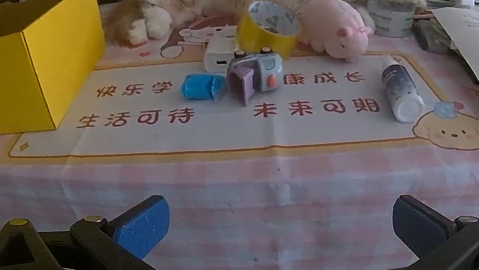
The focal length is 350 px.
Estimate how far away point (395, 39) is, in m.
0.522
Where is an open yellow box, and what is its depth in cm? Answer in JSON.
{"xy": [9, 66], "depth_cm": 27.0}
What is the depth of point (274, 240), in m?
0.311
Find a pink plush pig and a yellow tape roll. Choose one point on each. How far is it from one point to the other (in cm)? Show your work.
Pink plush pig: at (338, 27), depth ≈ 41.3 cm
Yellow tape roll: at (266, 29), depth ≈ 43.8 cm
Difference in the image plane ≈ 8.9 cm
Depth difference = 43.8 - 41.3 = 2.5 cm
Total distance = √(difference in the image plane² + depth difference²) = √(8.9² + 2.5²) = 9.2 cm
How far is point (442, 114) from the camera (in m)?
0.349
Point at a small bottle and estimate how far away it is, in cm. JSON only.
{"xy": [401, 87], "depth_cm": 33.4}
